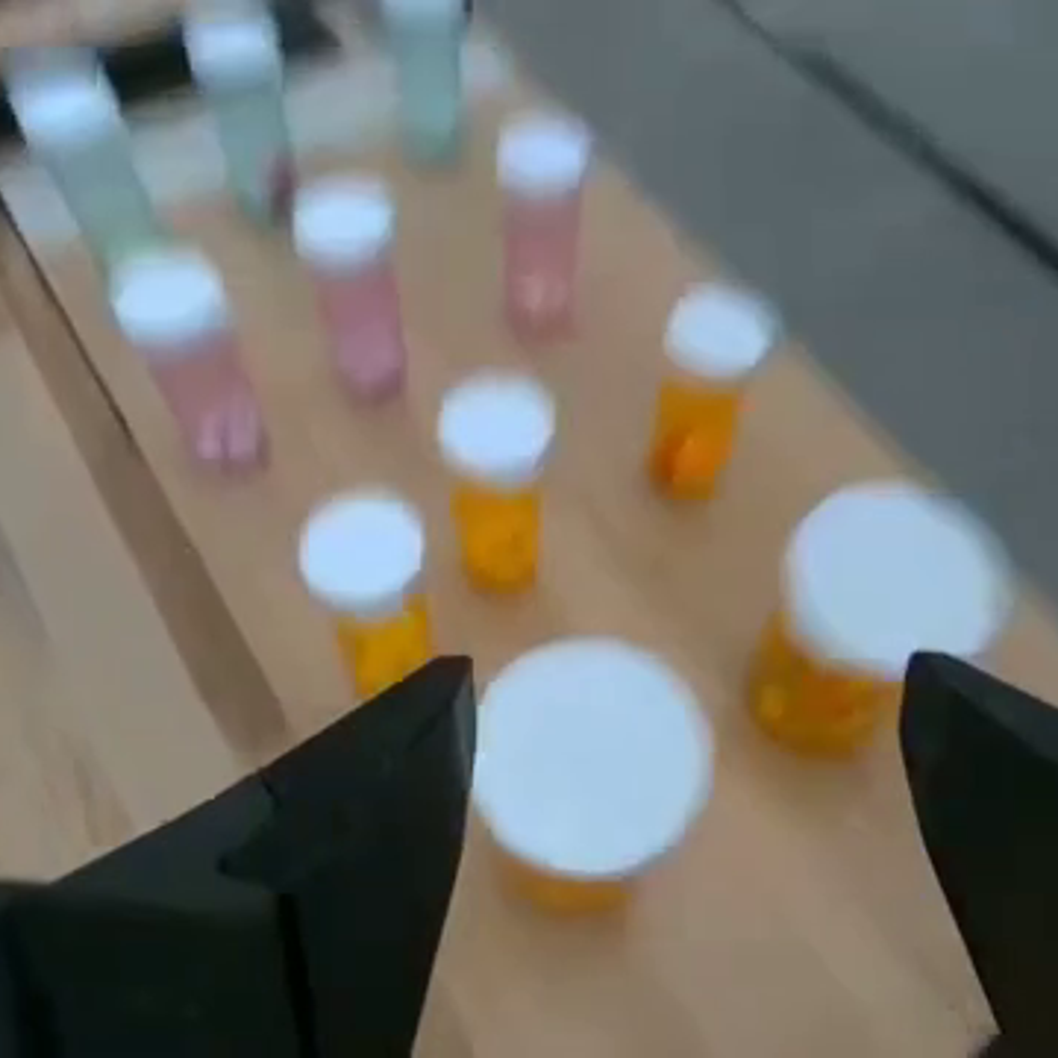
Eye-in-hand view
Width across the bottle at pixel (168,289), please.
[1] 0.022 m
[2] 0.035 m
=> 1
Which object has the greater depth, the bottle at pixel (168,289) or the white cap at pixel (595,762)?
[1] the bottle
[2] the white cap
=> 1
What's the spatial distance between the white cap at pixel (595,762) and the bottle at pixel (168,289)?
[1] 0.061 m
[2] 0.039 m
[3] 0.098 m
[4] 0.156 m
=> 4
